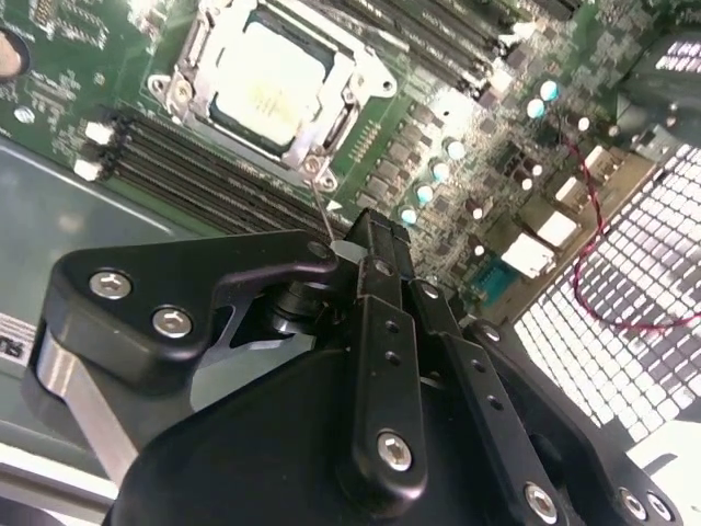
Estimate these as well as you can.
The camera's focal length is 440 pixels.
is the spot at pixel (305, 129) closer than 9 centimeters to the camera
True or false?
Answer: False.
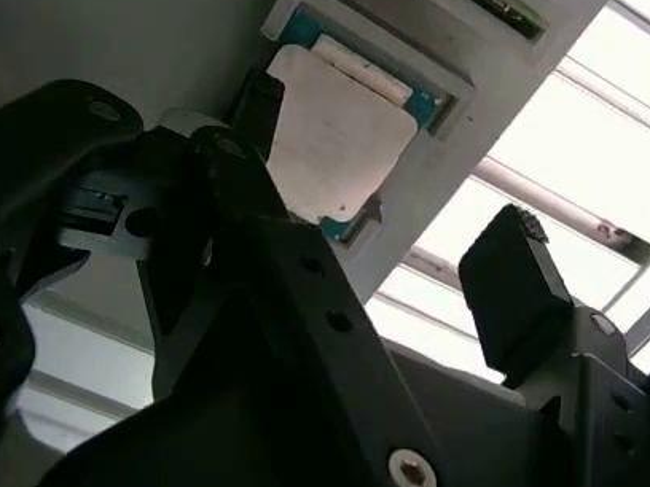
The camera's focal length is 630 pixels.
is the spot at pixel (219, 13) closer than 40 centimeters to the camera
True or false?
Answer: True.
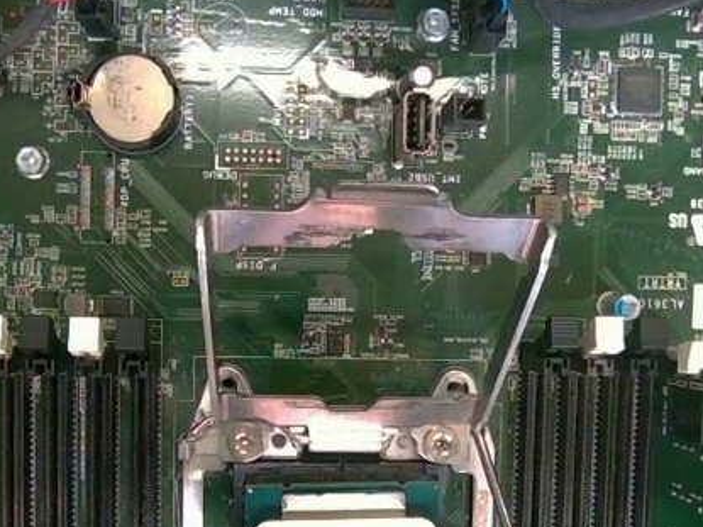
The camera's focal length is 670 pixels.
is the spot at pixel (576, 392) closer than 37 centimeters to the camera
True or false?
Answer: True.
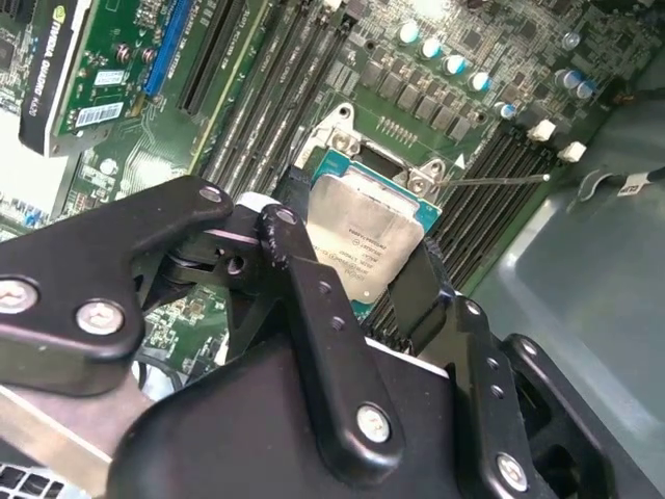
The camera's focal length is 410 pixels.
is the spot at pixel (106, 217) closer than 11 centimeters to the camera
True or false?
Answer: True.
